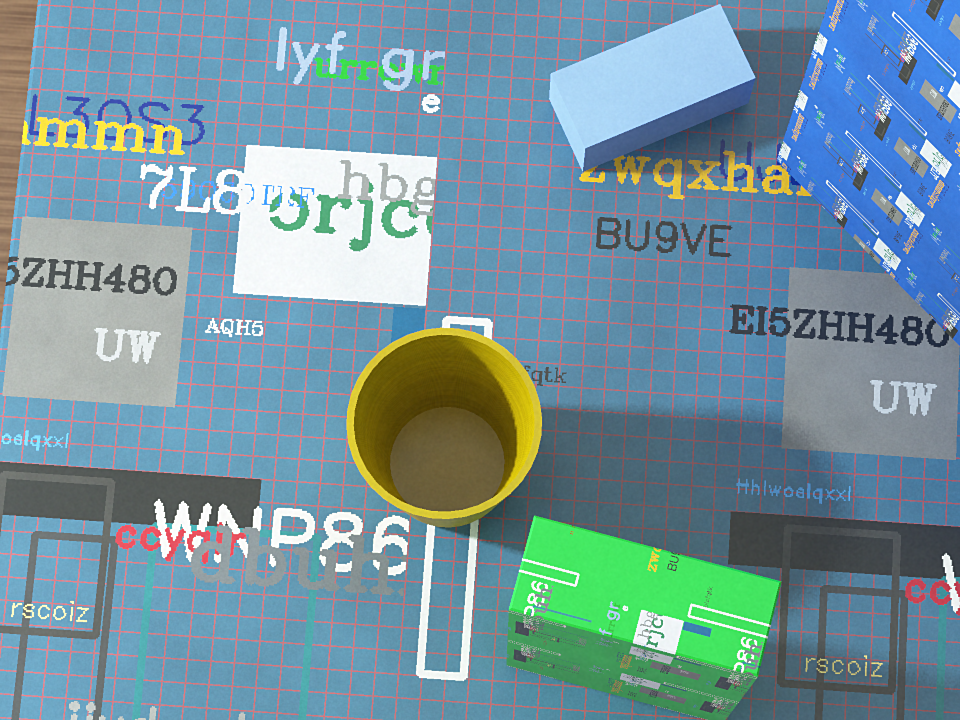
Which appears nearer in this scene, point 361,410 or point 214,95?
point 361,410

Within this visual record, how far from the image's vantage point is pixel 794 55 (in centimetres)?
126.4

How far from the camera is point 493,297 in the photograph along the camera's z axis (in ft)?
4.06

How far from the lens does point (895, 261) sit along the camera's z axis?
1.22m

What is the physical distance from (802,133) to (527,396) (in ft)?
0.56

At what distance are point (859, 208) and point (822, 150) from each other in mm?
34

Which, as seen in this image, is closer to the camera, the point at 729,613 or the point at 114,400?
the point at 729,613

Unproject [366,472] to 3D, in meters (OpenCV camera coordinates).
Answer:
(-0.046, 0.046, 1.132)

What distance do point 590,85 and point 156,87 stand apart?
198 mm

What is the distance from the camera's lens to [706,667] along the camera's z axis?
1.05 meters

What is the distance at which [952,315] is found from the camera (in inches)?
47.60

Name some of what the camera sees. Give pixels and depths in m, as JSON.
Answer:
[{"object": "cup", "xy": [444, 425], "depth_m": 1.221}, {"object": "block", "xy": [651, 87], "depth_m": 1.225}]

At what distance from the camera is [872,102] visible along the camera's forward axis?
3.606ft

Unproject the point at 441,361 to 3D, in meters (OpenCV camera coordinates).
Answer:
(-0.016, 0.001, 1.173)

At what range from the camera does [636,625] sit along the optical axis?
3.406 feet

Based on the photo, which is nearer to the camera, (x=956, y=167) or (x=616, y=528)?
(x=956, y=167)

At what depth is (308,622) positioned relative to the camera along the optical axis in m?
1.21

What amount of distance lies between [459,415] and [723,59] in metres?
0.20
